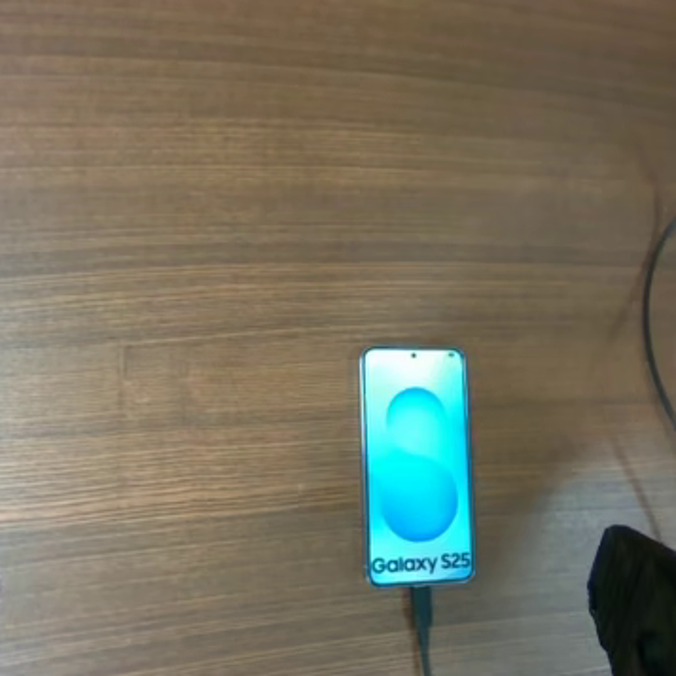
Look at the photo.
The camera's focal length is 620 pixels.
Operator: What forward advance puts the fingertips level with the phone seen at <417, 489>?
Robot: 233 mm in the pointing direction.
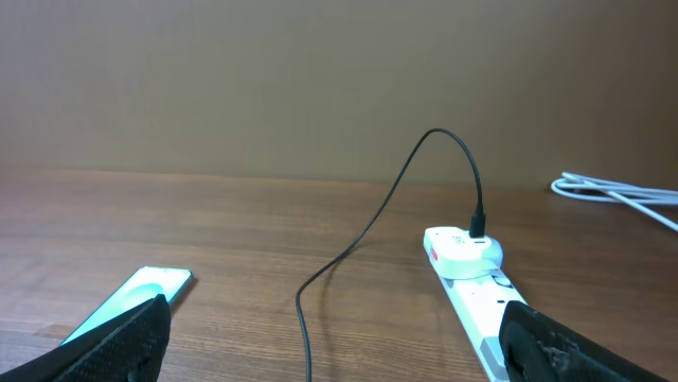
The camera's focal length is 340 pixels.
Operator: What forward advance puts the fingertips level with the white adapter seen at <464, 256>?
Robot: 217 mm in the pointing direction.
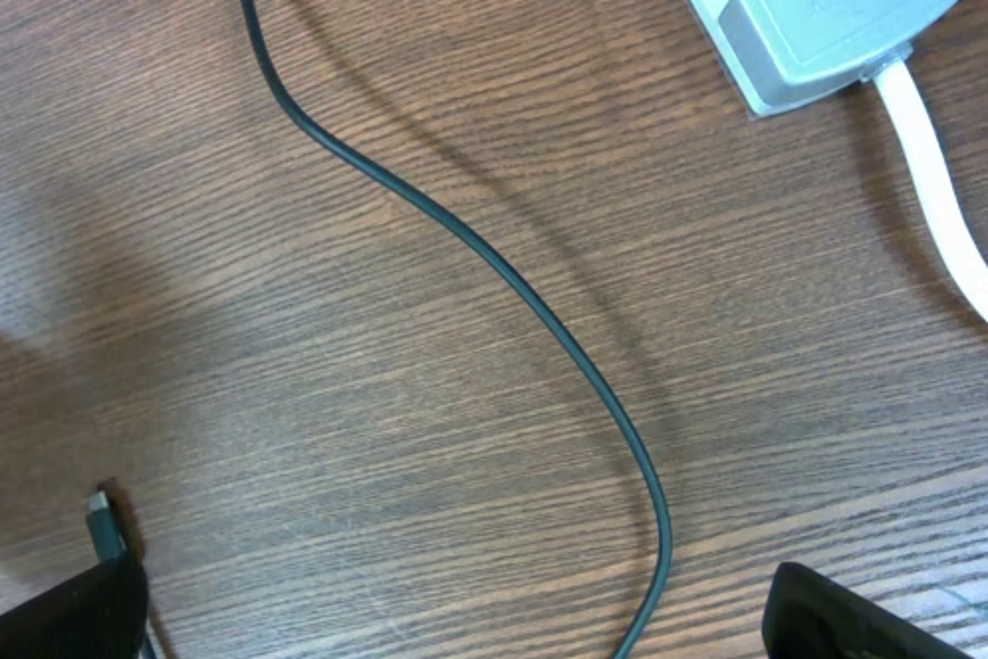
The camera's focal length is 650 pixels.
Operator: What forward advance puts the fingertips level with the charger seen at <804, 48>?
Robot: 112 mm in the pointing direction.
